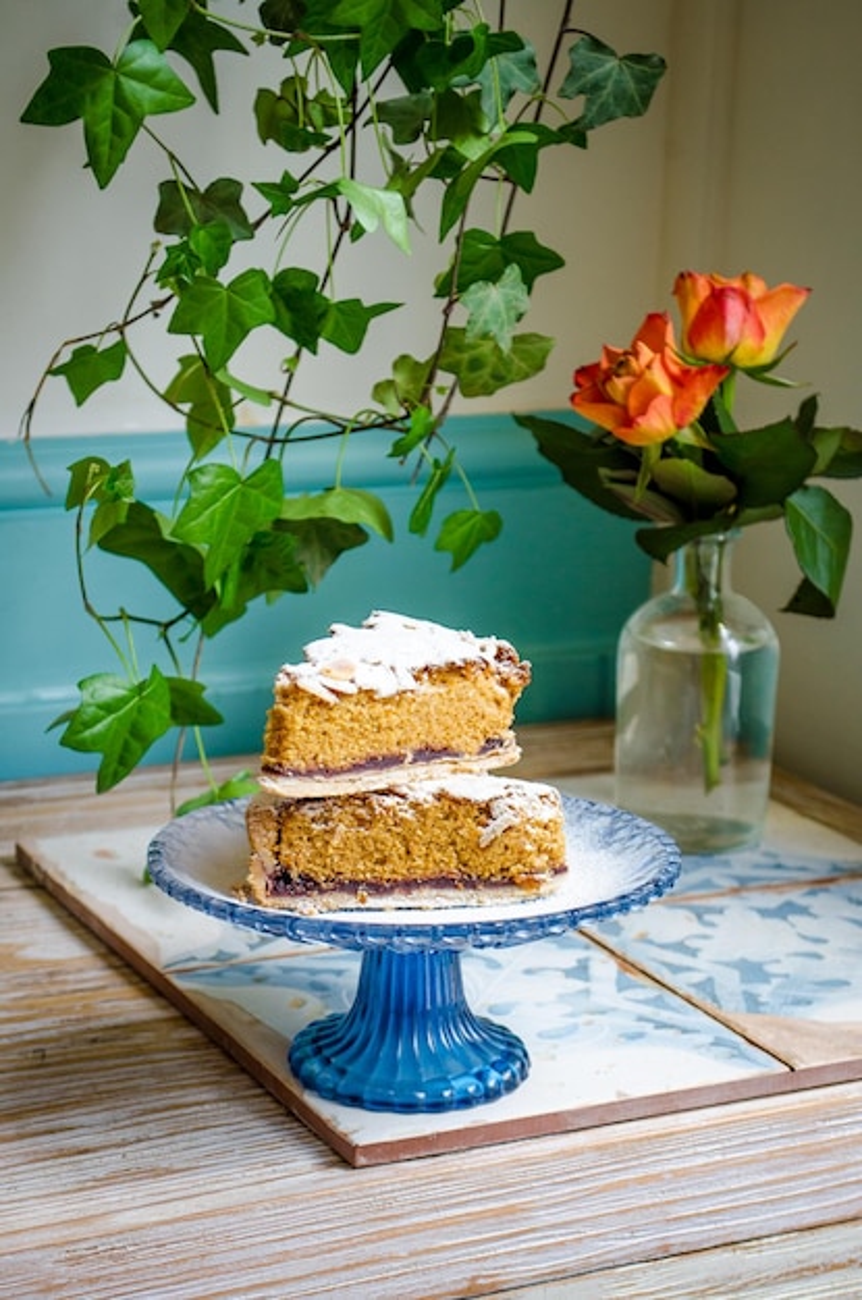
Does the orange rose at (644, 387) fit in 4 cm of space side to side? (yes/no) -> No.
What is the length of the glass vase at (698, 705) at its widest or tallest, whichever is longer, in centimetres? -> Looks like 15.2 cm.
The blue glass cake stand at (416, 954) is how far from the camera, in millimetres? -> Approximately 1211 mm.
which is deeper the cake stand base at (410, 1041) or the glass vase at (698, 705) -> Farther: the glass vase
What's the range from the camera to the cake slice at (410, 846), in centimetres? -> Roughly 119.7 cm.
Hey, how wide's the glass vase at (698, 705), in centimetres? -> About 7.5 cm.
